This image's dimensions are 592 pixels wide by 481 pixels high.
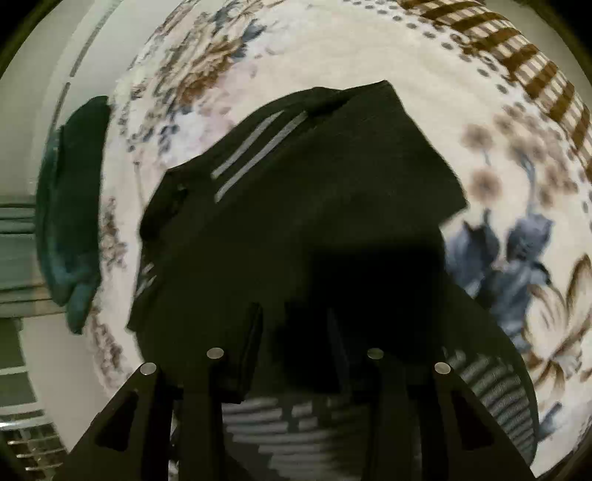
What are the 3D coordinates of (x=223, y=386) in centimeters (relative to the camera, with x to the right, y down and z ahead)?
(-2.4, 4.5, 6.3)

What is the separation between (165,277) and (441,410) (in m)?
0.231

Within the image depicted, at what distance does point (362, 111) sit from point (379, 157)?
3.7cm

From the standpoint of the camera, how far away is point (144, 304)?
0.213m

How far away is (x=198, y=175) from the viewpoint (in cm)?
18.9

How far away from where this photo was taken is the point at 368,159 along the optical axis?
129mm

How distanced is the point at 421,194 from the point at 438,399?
0.361 ft

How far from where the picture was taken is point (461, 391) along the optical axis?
0.050 m

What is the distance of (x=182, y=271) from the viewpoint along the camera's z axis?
18.7 centimetres

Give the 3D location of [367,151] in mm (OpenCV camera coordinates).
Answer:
(45, -62, 129)

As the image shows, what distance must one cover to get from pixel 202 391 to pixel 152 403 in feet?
0.059

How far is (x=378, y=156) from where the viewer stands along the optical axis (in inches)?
5.00

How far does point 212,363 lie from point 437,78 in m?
0.233

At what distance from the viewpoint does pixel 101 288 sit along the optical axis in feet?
1.068

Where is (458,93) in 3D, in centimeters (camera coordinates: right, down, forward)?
(12.6, -12.3, 11.1)

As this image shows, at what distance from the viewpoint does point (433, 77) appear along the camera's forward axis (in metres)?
0.118

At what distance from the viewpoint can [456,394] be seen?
5.0 cm
